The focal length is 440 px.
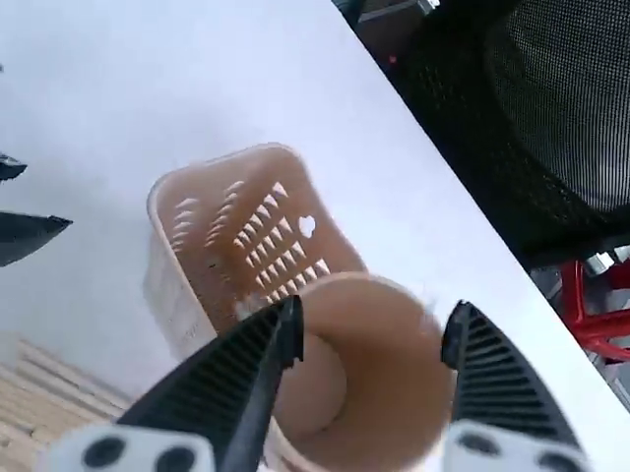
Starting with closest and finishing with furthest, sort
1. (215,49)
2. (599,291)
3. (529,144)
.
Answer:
(215,49) < (529,144) < (599,291)

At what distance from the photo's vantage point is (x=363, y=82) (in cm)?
43.8

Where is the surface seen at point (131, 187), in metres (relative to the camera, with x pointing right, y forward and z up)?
(-0.138, 0.320, 0.035)

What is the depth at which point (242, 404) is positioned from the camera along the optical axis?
0.089 m

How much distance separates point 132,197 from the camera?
319 mm

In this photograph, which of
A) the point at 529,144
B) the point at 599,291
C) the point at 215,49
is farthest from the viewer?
the point at 599,291

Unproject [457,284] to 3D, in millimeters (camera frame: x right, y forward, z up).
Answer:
(125, 415, -45)

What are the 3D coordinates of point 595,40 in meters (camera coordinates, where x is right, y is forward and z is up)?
(0.270, 0.440, 0.194)

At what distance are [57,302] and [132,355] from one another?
58mm

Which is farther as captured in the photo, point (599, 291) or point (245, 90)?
point (599, 291)

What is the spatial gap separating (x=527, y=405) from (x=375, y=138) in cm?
36.1

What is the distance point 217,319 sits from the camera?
32.4cm

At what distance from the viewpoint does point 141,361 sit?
11.62 inches

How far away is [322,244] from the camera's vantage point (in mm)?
246

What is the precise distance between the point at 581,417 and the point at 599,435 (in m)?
0.028

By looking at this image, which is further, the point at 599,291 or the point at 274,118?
the point at 599,291

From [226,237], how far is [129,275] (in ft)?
0.232

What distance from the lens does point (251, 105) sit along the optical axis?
1.243 feet

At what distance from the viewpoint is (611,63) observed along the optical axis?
0.440 metres

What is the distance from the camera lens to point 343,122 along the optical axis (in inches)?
16.34

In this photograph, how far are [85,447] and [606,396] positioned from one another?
51.2 centimetres

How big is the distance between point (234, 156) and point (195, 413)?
14.7cm

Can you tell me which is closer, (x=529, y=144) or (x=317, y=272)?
(x=317, y=272)
